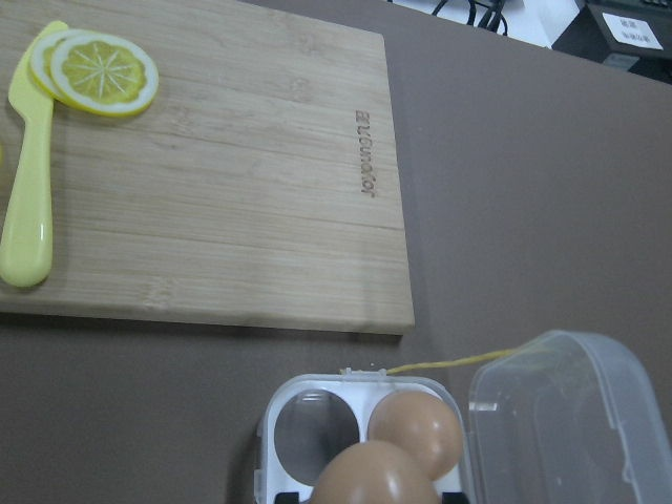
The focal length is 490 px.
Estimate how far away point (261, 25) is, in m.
0.356
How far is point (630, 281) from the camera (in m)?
0.378
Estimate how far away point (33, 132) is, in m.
0.260
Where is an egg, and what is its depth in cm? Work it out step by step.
Pixel: (412, 419)
Opposite edges: (379, 402), (461, 456)
Apparent size = √((461 − 379)² + (456 − 402)²) = 98 px
True size ≈ 4.4 cm
Distance from the camera = focal length × true size / apparent size = 490 × 4.4 / 98 = 22.0 cm
